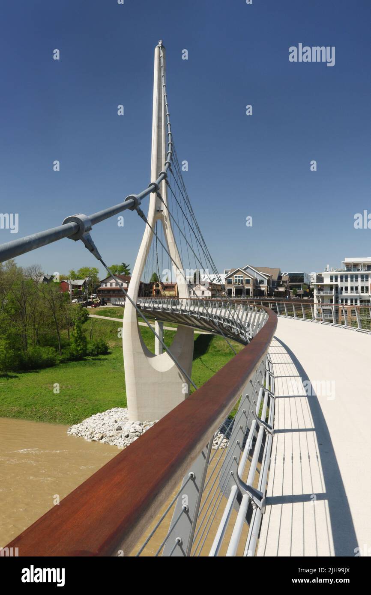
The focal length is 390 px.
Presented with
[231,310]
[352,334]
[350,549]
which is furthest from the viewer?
[231,310]

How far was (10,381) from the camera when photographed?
92.9ft

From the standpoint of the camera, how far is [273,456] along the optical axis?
2.78 metres

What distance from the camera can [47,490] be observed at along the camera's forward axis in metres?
12.8

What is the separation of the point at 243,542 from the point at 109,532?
479 centimetres

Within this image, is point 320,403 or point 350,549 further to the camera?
point 320,403

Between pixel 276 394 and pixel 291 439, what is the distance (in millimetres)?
1401

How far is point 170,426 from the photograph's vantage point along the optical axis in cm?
111

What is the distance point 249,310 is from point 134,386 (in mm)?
8332

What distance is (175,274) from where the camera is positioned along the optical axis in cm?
2053

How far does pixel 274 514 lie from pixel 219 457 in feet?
1.72

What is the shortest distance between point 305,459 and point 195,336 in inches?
1467

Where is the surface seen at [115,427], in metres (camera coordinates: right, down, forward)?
(-3.38, 6.28, 18.72)

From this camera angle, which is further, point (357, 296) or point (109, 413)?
point (357, 296)

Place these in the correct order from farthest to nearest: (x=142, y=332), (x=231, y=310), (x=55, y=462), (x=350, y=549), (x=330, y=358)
(x=142, y=332) > (x=231, y=310) > (x=55, y=462) > (x=330, y=358) > (x=350, y=549)

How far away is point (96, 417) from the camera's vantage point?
2036 cm

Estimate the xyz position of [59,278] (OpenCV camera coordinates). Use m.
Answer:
(-25.79, -3.82, 79.44)

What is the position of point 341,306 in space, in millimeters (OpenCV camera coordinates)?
(5760, 341, 14328)

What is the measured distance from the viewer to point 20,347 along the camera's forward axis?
34.3m

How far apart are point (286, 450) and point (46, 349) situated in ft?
119

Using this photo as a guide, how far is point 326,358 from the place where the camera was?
686 centimetres

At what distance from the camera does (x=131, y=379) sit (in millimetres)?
19172

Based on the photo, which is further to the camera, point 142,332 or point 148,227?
point 142,332
